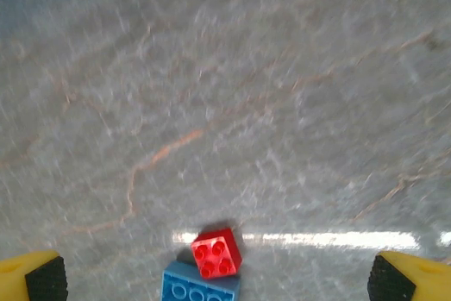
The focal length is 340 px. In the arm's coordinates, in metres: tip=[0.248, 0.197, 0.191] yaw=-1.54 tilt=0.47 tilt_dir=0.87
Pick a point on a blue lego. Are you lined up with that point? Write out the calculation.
Blue lego: pixel (199, 296)
Where the gripper would land: (298, 152)
Gap right in the image ≈ -0.077 m
Gap up in the image ≈ -0.127 m
Image right, in the arm's axes = (cos(yaw), sin(yaw)) = (cos(-1.54), sin(-1.54)) = (0.031, -1.000)
Image up, in the arm's axes = (-sin(yaw), cos(yaw)) = (1.000, 0.031)
Move = gap right * image right + gap up * image up = -0.077 * (0.031, -1.000) + (-0.127) * (1.000, 0.031) = (-0.129, 0.073) m
Target = tip + move = (0.248, 0.197) + (-0.129, 0.073) = (0.119, 0.270) m
Distance to move = sqrt((-0.129)^2 + 0.073^2) = 0.148 m
Lined up (within 0.02 m)? 0.148 >= 0.02, so no
